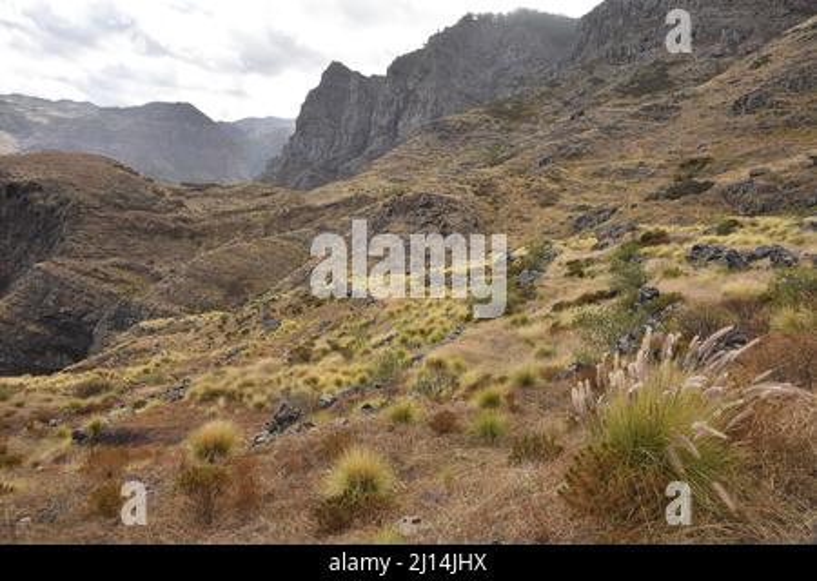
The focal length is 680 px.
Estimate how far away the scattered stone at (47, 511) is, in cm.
860.9
